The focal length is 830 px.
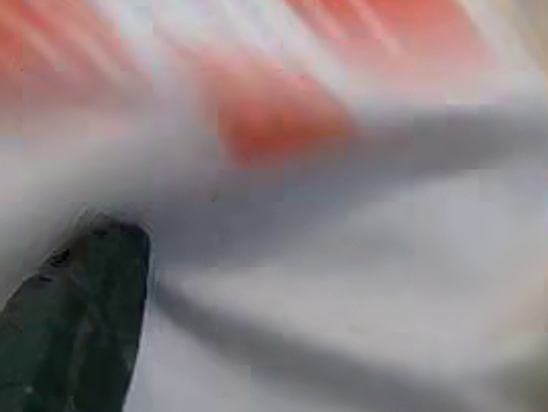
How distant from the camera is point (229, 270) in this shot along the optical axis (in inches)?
4.20

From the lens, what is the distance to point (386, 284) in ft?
0.361

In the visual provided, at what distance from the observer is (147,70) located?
0.099 metres

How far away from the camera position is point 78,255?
8.8 centimetres

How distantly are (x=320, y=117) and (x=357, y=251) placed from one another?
1.9cm

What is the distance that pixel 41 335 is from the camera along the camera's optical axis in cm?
7.9

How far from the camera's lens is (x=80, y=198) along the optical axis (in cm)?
9.6

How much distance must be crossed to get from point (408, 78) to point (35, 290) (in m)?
0.060

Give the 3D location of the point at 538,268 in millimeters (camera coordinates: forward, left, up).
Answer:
(117, -37, -9)

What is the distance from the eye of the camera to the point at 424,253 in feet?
0.369

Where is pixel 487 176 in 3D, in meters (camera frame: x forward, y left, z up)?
(0.120, -0.031, 0.004)

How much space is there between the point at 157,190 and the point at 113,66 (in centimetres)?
1.6

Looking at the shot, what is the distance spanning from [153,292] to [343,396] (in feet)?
0.089

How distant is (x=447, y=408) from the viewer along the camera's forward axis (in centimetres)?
10.7

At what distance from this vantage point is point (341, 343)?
0.107m

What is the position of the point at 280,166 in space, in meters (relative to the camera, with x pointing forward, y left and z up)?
(0.105, -0.001, 0.005)
